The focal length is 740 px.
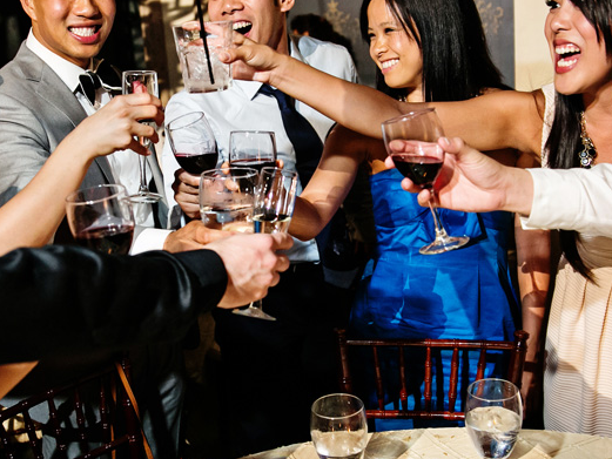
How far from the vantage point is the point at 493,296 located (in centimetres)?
246

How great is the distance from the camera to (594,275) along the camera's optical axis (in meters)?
2.27

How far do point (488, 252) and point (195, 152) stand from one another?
3.65ft

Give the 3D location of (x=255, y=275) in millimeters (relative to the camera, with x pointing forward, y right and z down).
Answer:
(1265, -88, 78)

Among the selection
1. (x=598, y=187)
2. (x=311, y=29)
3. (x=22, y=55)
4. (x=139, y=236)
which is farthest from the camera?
(x=311, y=29)

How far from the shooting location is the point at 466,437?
174cm

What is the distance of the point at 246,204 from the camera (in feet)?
4.94

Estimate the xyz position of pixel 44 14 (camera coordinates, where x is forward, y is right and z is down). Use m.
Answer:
(2.64, -0.97, -0.79)

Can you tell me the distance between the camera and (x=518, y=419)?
1545 mm

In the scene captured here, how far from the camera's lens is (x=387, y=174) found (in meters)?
2.47

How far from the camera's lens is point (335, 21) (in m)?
4.49

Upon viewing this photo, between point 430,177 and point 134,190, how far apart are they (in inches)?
50.3

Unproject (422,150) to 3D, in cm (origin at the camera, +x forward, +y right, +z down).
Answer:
(165, 25, -17)

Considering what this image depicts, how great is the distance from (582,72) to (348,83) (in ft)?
2.15

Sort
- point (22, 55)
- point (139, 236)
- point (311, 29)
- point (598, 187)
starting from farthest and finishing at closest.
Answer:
point (311, 29) → point (22, 55) → point (139, 236) → point (598, 187)

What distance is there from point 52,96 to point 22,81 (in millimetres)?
112

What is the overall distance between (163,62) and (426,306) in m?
2.88

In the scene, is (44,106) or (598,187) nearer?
(598,187)

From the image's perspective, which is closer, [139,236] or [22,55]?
[139,236]

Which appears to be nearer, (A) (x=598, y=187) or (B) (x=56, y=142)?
(A) (x=598, y=187)

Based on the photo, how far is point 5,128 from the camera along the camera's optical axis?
239 centimetres

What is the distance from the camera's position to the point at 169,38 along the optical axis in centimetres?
452

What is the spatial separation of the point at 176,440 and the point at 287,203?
4.95 feet
